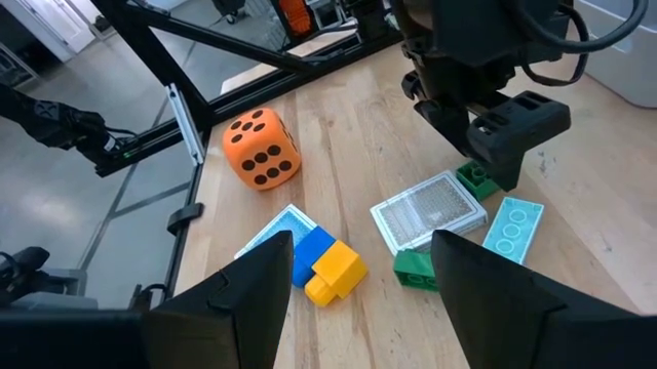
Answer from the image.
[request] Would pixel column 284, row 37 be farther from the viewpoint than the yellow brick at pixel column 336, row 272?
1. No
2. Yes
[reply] 2.
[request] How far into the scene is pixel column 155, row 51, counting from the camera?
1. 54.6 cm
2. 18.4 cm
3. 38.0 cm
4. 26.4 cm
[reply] 1.
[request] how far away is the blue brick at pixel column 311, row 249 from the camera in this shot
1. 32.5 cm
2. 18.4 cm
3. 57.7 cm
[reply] 1.
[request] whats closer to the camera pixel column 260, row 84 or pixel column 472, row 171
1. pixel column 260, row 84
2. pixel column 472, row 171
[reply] 2.
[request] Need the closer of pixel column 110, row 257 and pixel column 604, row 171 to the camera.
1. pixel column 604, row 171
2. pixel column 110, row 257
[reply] 1.
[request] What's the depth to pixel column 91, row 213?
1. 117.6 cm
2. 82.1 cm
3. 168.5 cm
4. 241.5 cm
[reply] 4.
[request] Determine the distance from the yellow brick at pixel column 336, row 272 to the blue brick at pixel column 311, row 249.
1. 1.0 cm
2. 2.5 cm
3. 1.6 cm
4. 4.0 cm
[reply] 4.
